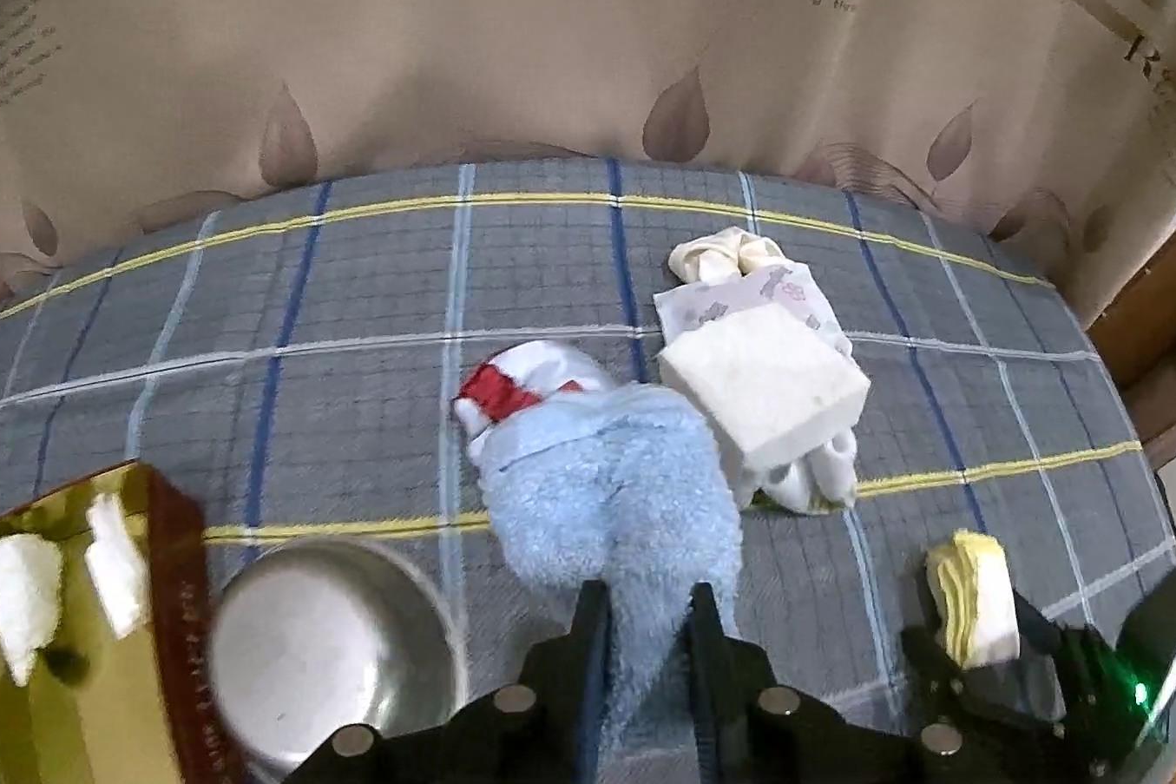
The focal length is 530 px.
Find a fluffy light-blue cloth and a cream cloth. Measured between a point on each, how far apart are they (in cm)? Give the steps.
Fluffy light-blue cloth: pixel (620, 497), depth ≈ 14.0 cm
Cream cloth: pixel (724, 254), depth ≈ 31.1 cm
Offset in the image plane ≈ 14.5 cm
Depth offset = 31.1 − 14.0 = 17.1 cm
Total distance = √(offset in the image plane² + depth offset²) = √(14.5² + 17.1²) = 22.4 cm
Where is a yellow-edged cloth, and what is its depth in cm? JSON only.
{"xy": [971, 593], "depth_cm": 23.2}
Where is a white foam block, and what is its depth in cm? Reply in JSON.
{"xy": [767, 393], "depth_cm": 20.6}
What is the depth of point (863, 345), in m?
0.338
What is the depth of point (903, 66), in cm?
29.5
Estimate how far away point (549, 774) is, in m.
0.065
